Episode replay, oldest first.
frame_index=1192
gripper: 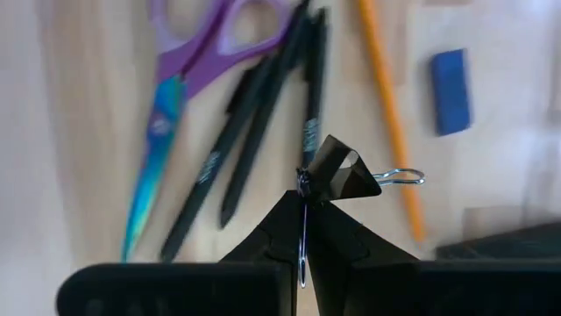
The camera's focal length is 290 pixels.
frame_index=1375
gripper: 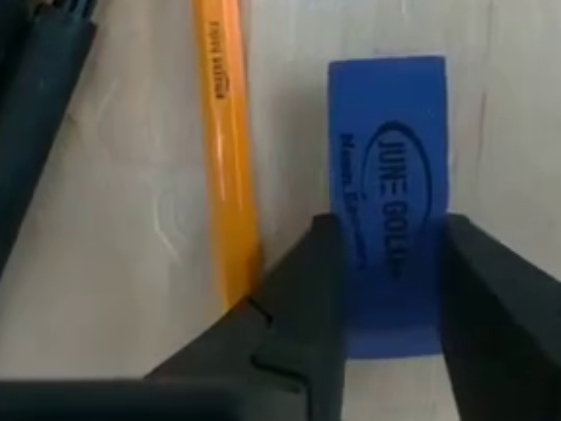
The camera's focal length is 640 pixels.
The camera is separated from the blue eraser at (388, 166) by 0.099 m.
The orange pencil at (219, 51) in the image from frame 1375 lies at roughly 0.102 m from the camera.
